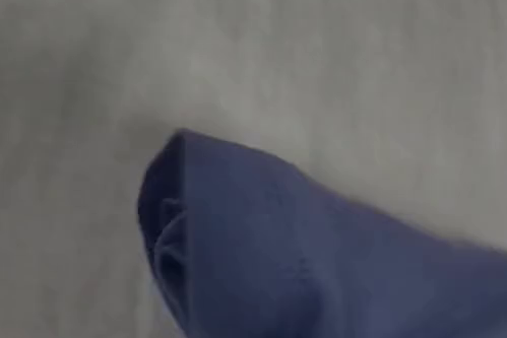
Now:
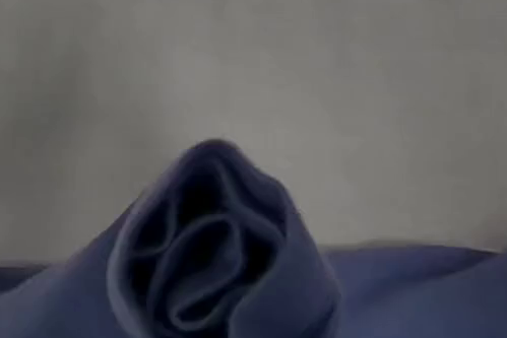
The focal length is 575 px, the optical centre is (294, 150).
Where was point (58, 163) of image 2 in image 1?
[489, 143]
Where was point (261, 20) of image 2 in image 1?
out of view
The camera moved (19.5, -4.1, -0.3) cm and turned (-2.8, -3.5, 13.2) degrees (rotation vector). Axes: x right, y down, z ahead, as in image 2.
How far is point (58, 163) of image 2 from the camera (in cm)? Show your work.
Match in image 1: (489, 143)
Lens distortion: too large to triangulate
Depth by eye ~ 23.4 cm
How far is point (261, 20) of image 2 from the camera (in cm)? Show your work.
Match in image 1: out of view, so can't triangulate
Depth by eye ~ 30.6 cm
